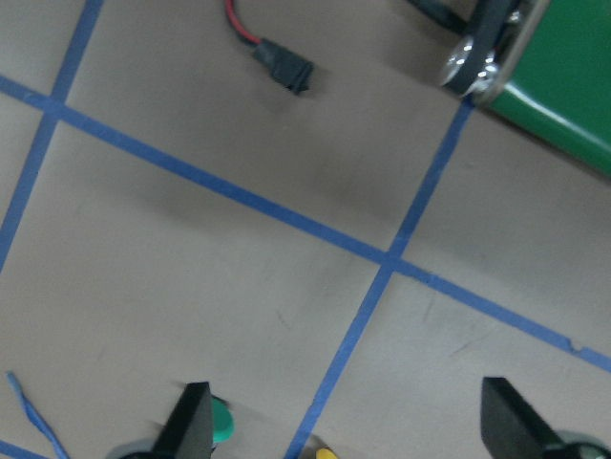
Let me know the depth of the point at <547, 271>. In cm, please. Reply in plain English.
Close to 31.6 cm.
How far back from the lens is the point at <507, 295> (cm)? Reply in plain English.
Around 31.7 cm.
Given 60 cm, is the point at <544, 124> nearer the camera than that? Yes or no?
yes
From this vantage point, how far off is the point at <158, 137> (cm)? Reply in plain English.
28.8 cm, roughly.
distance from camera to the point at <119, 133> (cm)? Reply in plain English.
The point at <119, 133> sits about 28.5 cm away.
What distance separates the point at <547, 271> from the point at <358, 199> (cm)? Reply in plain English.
Looks like 14.6 cm.
